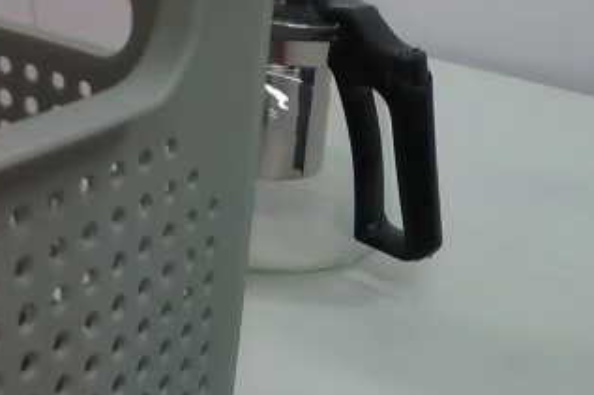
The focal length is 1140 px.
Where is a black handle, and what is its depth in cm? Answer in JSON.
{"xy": [371, 60], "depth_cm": 47.0}
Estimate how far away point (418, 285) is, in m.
0.530
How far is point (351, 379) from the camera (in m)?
0.447
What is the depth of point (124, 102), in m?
0.221
